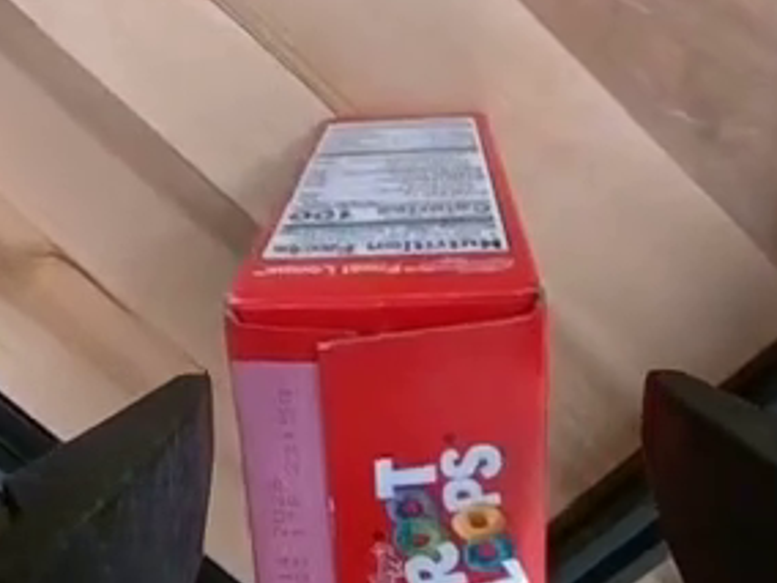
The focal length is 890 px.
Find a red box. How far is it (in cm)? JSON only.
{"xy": [387, 335], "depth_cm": 12.1}
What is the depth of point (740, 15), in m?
0.217
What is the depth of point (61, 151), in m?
0.243
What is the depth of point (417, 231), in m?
0.142
